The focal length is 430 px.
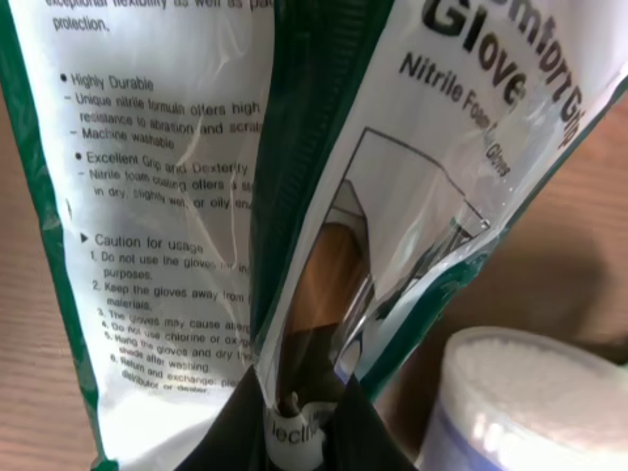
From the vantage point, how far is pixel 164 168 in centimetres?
13.7

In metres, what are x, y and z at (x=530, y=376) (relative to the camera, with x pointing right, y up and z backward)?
(0.076, -0.050, -0.152)

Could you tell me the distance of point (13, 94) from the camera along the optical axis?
138mm

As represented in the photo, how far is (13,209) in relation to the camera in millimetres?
149

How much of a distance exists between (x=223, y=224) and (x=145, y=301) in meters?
0.040

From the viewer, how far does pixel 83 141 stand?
0.134 m

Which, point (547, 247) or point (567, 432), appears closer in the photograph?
point (567, 432)

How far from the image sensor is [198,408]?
150 millimetres

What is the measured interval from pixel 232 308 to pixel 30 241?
0.270 ft

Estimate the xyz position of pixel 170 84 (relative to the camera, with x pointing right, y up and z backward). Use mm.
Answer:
(-45, 47, -131)

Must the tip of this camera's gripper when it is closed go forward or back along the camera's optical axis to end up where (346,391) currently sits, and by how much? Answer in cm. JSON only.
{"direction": "back", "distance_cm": 1.8}

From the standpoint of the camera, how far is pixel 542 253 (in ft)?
0.592

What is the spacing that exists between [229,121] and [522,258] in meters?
0.131

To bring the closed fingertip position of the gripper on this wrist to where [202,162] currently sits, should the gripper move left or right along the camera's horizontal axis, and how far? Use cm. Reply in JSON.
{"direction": "left", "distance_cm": 3.1}

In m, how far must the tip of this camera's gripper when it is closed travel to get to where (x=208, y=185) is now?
0.070

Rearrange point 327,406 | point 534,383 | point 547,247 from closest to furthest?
point 327,406 → point 534,383 → point 547,247

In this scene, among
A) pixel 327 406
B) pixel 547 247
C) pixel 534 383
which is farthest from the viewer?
pixel 547 247

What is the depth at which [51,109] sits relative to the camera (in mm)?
132

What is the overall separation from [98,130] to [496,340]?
168mm

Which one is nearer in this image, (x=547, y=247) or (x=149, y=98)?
(x=149, y=98)

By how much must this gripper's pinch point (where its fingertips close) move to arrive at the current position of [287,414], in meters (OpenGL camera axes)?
(0.001, 0.004, 0.025)

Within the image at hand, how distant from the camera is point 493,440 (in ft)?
0.424

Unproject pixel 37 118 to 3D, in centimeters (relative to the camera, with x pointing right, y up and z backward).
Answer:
(-9.0, 3.8, -13.4)

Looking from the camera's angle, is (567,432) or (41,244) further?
(41,244)

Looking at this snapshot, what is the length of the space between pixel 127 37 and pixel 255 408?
0.120 m

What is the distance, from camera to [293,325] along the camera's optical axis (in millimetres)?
73

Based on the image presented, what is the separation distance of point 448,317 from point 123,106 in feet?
0.488
